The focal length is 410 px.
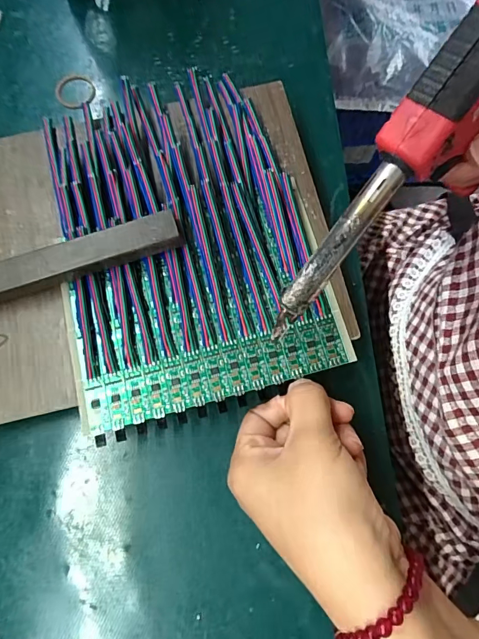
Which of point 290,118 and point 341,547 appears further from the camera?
point 290,118

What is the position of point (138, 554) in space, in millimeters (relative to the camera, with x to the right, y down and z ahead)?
(-61, 142, 248)

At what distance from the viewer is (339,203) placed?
1.006 feet

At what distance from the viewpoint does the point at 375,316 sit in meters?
0.378

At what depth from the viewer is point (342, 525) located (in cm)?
16.9

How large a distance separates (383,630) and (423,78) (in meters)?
0.224

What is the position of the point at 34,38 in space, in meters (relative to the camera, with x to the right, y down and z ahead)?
(-0.180, -0.247, 0.358)

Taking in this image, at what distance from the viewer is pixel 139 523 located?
0.829ft

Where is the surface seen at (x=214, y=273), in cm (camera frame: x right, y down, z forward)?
(-1.6, -3.0, 26.0)

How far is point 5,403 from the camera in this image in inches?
9.62

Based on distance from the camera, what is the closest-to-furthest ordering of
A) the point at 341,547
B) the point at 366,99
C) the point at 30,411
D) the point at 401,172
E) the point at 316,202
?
the point at 341,547 → the point at 401,172 → the point at 30,411 → the point at 316,202 → the point at 366,99

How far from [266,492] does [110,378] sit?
0.114m

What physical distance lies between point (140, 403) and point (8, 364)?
0.087m

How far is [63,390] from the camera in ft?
0.808

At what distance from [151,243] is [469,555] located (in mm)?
329

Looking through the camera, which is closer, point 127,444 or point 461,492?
point 127,444

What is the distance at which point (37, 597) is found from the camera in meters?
0.247

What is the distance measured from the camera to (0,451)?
26.9cm

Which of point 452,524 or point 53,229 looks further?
point 452,524

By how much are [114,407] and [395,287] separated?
259 millimetres

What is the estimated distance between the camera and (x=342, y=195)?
12.19 inches

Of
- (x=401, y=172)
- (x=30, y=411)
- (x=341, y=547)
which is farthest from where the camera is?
(x=30, y=411)

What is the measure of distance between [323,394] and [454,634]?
0.112 meters
